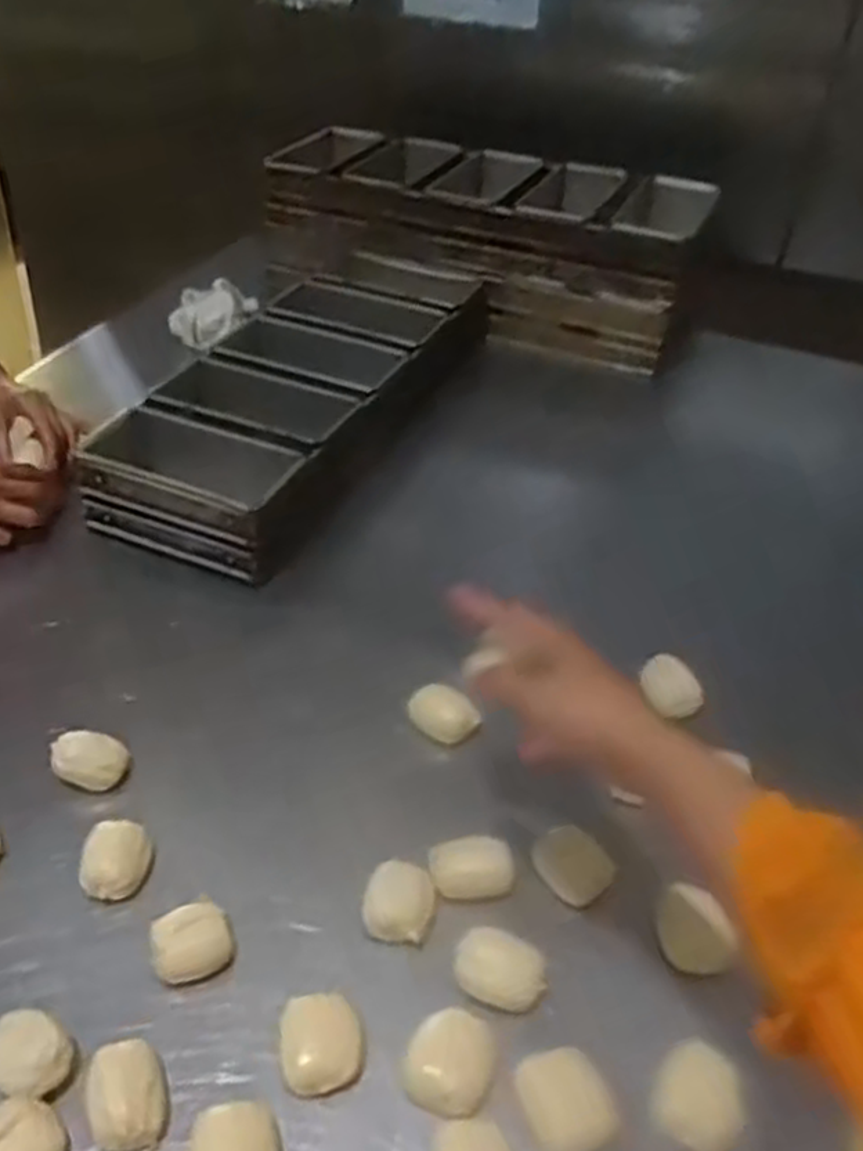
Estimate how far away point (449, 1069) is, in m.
0.572
